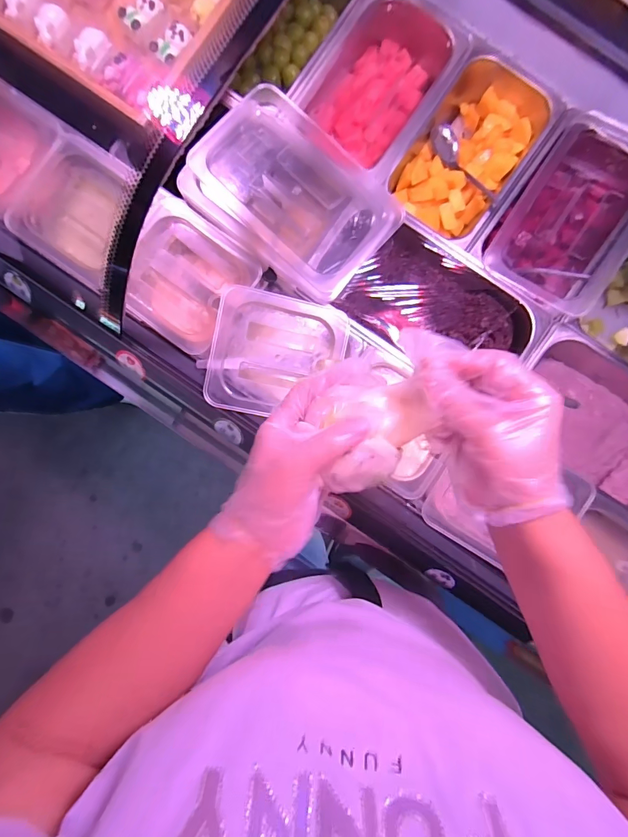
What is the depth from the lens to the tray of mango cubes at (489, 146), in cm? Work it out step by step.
Edge pixels: (525, 73), (422, 225)
Real size across the view ≈ 27.0 cm
Size in pixels = √((525 - 422)² + (225 - 73)²) = 184 px
Focal length ≈ 400 px
Depth = focal length · real size / size in pixels = 400 · 27.0 / 184 = 58.7 cm
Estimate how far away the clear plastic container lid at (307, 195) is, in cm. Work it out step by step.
Edge pixels: (215, 123), (363, 265)
Real size across the view ≈ 27.3 cm
Size in pixels = √((363 - 215)² + (265 - 123)²) = 205 px
Depth = focal length · real size / size in pixels = 400 · 27.3 / 205 = 53.3 cm
